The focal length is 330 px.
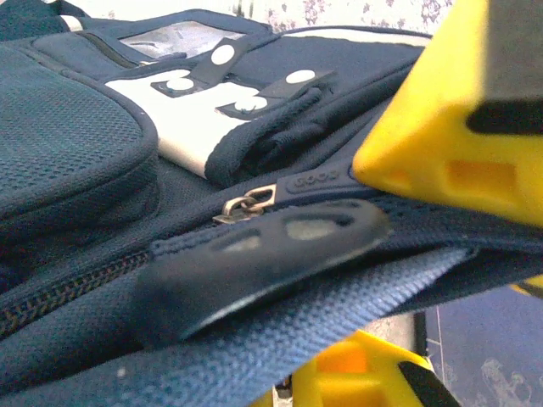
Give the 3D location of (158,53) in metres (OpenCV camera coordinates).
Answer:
(-0.091, -0.117, 0.257)

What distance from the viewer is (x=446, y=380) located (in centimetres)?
17.2

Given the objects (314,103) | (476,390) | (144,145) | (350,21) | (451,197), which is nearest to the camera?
(451,197)

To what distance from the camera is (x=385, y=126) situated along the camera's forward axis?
0.208ft

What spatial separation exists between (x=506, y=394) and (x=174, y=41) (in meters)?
0.327

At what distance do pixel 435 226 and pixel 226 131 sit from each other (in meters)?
0.084

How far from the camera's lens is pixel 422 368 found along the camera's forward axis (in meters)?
0.060

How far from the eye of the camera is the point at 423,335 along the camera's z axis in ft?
0.621

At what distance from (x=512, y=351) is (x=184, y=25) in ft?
1.133

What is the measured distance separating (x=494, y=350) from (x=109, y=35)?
13.51 inches

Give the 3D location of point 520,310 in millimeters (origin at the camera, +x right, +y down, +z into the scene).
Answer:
(154, 67, 207)

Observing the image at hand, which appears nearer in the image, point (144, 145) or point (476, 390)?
point (144, 145)

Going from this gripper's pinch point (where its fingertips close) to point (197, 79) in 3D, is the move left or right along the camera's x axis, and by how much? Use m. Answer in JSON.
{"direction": "left", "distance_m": 0.040}

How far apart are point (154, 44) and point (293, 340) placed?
28.1 centimetres

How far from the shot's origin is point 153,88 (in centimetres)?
16.4

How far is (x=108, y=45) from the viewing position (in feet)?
0.796

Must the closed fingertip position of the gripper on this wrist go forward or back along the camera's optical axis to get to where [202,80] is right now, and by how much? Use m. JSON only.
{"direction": "forward", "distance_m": 0.071}

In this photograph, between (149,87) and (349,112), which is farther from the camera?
(149,87)

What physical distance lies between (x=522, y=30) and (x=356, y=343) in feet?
0.197

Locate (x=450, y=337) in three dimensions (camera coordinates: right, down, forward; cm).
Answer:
(10.1, 7.6, 18.9)

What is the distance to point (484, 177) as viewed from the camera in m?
0.049

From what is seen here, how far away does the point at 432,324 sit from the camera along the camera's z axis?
0.193m

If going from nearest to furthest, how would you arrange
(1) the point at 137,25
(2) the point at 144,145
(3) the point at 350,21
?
(2) the point at 144,145 → (1) the point at 137,25 → (3) the point at 350,21

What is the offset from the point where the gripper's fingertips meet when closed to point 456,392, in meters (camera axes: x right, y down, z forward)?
(0.092, 0.062, 0.076)

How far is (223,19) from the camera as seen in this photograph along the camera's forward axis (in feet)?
1.005

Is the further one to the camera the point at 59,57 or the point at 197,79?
the point at 59,57

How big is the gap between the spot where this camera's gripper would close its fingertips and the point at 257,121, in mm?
70
